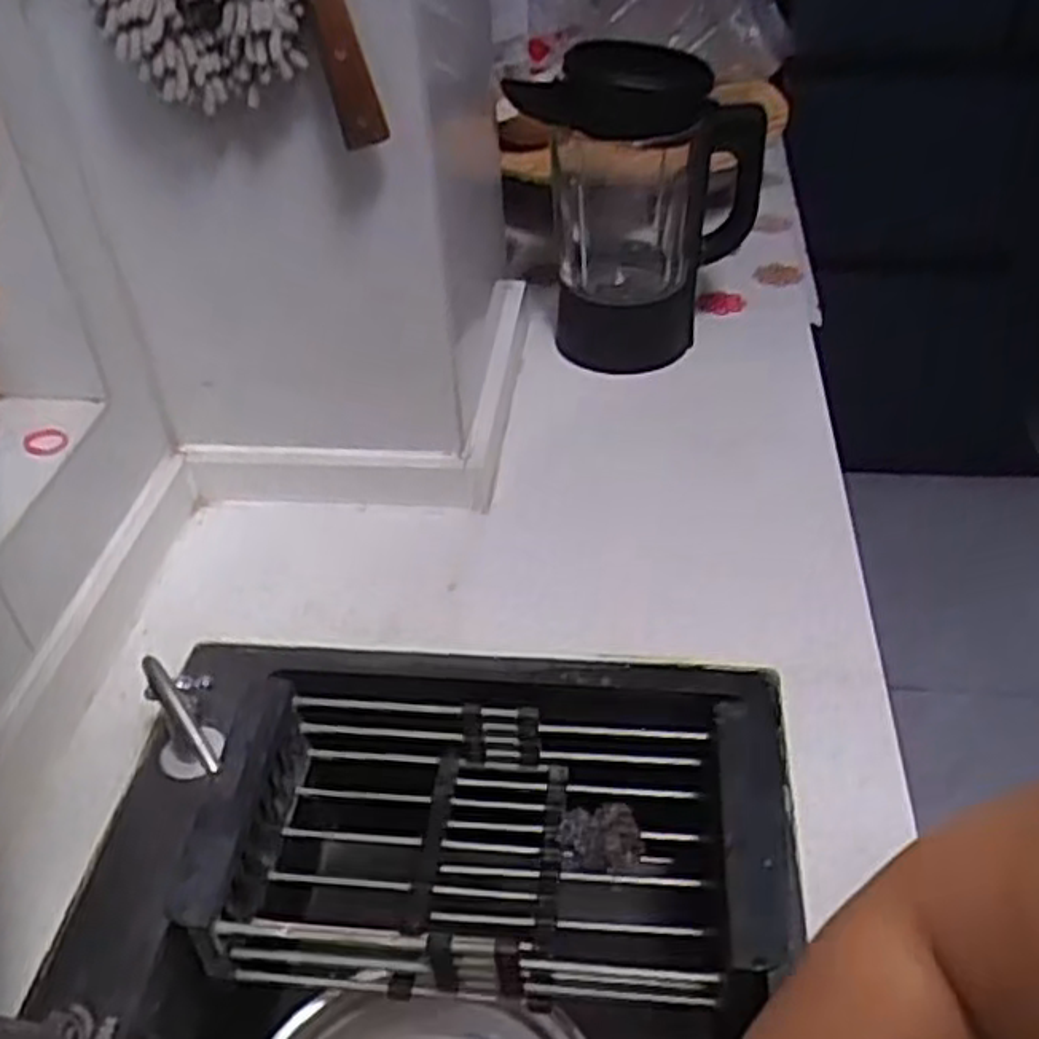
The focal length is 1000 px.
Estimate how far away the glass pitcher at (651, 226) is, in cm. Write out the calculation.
Opposite edges: (634, 41), (634, 374)
Real span ≈ 30.2 cm
Span in the image = 374 - 41 = 333 px
Depth = focal length * real span / span in the image = 1000 * 30.2 / 333 = 90.7 cm
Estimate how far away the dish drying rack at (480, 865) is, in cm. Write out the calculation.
Opposite edges: (186, 840), (723, 872)
Real span ≈ 36.9 cm
Span in the image = sqrt((723 - 186)^2 + (872 - 840)^2) = 538 px
Depth = focal length * real span / span in the image = 1000 * 36.9 / 538 = 68.6 cm
